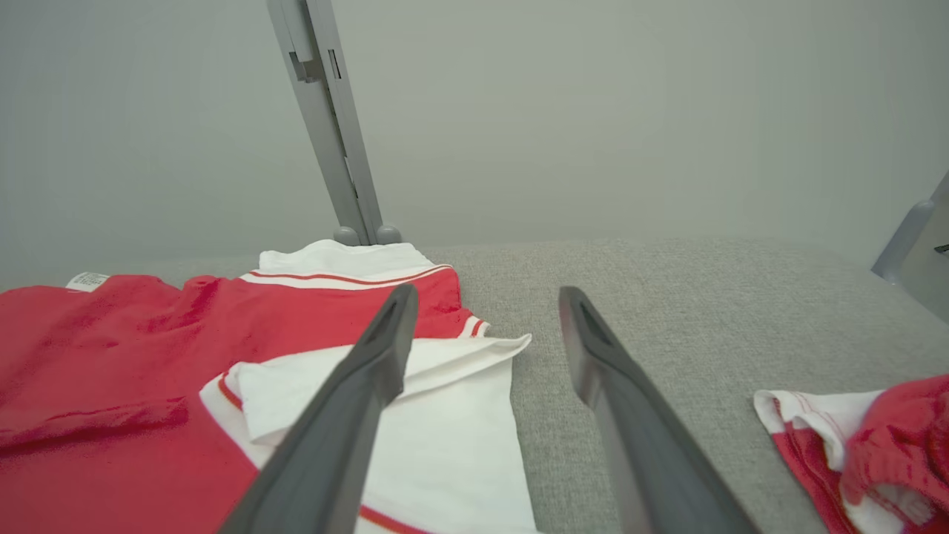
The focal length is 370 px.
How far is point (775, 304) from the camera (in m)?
0.236
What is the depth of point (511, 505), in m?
0.145
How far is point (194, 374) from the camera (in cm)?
18.5
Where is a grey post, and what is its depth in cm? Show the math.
Location: (326, 119)
Edge pixels: (306, 127), (356, 112)
Apparent span = √((356 − 306)² + (127 − 112)²) = 52 px
True span ≈ 7.9 cm
Depth = focal length × true span / apparent span = 370 × 7.9 / 52 = 56.2 cm
